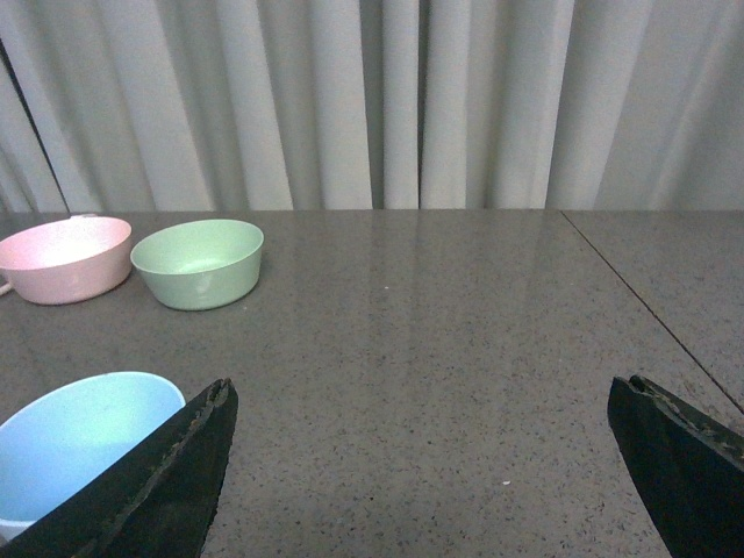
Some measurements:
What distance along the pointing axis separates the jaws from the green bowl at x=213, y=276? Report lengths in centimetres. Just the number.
26.0
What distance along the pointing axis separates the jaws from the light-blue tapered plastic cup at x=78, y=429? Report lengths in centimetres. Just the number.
7.9
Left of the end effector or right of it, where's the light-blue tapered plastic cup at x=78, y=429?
left
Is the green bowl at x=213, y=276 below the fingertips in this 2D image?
no
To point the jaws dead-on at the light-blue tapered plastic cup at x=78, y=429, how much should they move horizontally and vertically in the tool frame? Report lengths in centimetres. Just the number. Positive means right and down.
(-14.9, 10.0)
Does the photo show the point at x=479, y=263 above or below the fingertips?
above
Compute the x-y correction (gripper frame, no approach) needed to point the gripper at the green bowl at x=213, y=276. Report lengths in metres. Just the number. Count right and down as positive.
(-0.141, 0.116)
